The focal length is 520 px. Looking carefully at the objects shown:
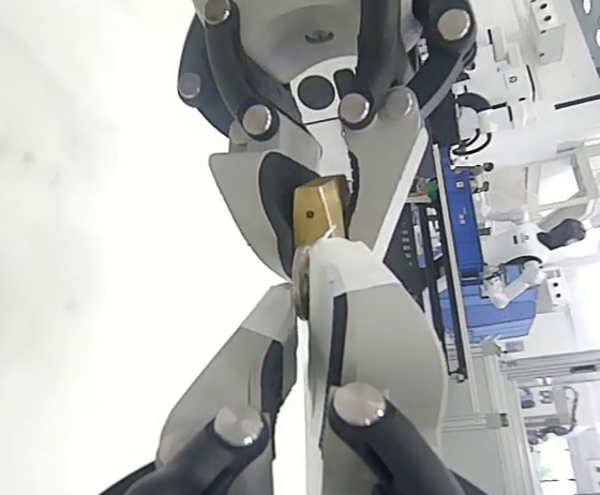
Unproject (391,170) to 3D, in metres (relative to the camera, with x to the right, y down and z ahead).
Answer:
(0.025, -0.020, 0.137)

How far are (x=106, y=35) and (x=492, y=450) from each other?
10.528ft

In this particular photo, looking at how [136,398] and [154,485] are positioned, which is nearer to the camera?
[154,485]

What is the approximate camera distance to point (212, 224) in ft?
1.359

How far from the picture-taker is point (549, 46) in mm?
5954

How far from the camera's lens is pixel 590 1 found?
6011mm

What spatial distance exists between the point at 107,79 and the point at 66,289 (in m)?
0.142

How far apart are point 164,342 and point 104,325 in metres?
0.057

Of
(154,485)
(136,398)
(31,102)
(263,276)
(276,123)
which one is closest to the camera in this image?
(154,485)

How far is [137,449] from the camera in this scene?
0.916ft

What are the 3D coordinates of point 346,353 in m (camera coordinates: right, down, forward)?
(0.010, 0.020, 0.097)

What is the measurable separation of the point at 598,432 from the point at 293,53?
390.9 centimetres

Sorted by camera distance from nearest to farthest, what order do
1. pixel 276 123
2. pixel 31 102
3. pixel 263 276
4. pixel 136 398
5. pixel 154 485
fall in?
pixel 154 485 → pixel 276 123 → pixel 31 102 → pixel 136 398 → pixel 263 276

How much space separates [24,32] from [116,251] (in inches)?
4.90

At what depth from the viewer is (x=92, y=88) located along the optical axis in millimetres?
304

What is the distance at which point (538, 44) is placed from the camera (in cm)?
592.6

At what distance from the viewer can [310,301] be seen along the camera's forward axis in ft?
0.383

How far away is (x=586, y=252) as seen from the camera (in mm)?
5956

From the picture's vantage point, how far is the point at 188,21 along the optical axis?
17.22 inches

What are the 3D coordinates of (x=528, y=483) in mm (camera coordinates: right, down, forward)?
(1316, 1337, 2832)

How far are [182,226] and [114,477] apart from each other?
0.177 meters

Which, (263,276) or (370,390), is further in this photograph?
(263,276)

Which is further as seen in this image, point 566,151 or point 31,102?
point 566,151
